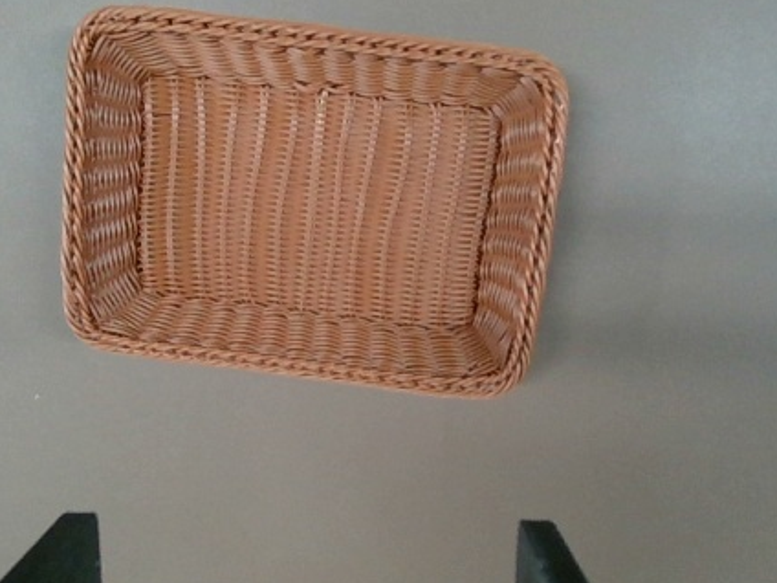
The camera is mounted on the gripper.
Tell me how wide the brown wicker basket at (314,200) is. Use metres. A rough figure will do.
0.24 m, roughly.
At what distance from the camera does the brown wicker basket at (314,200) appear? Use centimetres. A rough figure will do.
56 cm or so.
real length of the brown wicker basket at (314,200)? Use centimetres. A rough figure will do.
34 cm end to end.
